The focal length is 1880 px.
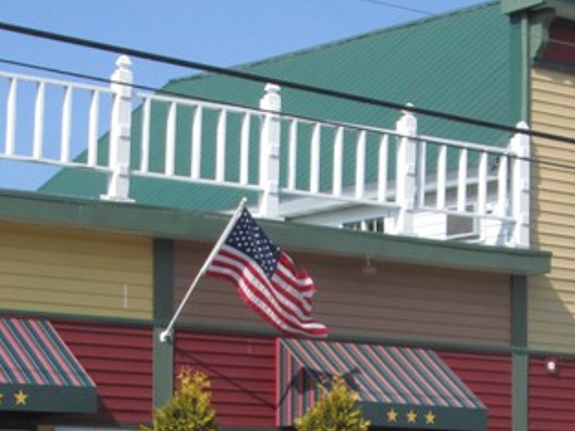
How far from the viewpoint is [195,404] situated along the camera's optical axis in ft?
58.8

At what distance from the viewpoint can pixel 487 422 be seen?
22581 millimetres

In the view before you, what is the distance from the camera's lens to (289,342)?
21.1m

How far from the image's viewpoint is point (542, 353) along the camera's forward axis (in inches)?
928

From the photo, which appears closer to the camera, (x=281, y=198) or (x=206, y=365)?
(x=206, y=365)

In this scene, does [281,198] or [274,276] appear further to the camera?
[281,198]

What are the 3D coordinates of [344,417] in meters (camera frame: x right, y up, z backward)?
(0.57, -2.03, -18.87)

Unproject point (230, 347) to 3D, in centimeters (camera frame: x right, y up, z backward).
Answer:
(-63, -146, -2073)

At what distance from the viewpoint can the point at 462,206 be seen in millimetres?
23005

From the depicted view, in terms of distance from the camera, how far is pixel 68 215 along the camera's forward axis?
63.0ft

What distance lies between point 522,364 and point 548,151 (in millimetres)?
2771

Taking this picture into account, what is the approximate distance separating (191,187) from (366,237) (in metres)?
8.64

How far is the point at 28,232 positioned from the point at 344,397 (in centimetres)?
365

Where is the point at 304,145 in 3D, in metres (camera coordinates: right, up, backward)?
(0.26, 1.08, -29.30)

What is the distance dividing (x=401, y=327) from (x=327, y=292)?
1.16 meters

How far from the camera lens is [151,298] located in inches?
792

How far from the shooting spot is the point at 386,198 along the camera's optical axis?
79.3 feet

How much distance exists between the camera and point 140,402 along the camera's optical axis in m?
19.9

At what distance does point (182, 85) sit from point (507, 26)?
9511 millimetres

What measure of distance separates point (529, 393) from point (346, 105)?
22.5ft
